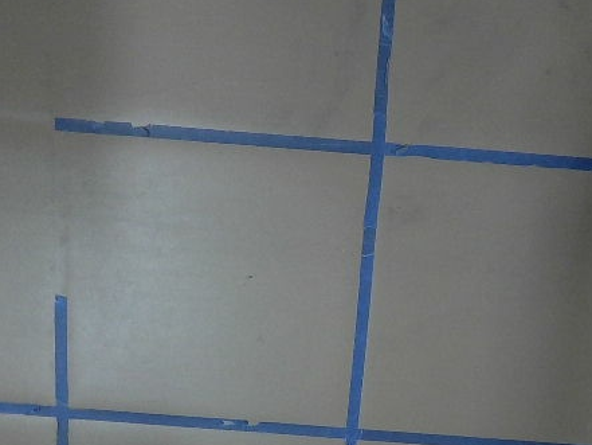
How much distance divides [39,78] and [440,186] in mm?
319

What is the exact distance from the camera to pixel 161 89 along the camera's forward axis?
19.41 inches

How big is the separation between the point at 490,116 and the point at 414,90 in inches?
2.44

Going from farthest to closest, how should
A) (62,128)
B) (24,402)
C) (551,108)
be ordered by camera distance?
(24,402) > (62,128) > (551,108)

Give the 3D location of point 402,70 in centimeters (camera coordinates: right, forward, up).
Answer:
(8.0, 47.6, 11.5)

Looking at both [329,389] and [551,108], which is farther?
[329,389]

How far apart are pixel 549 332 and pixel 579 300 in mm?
35

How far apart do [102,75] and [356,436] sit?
35.4 cm

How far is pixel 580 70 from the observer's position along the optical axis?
0.465 meters

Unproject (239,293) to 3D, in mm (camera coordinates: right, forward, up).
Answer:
(-46, 511, -58)

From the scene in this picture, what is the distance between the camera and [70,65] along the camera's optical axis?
49.6 cm

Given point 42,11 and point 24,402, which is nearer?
point 42,11

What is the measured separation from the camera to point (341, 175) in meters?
0.491

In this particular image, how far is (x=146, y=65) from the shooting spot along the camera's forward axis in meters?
0.491

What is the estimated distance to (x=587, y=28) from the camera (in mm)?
460

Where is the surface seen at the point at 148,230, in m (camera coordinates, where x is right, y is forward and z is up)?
(-0.117, 0.510, -0.007)

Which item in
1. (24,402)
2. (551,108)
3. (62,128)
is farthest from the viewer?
(24,402)

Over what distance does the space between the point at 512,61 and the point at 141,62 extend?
0.280m

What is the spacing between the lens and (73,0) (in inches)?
19.25

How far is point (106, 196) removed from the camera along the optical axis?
20.02 inches

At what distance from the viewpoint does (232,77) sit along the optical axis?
19.18 inches

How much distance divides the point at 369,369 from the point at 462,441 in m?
0.103

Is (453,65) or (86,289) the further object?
(86,289)
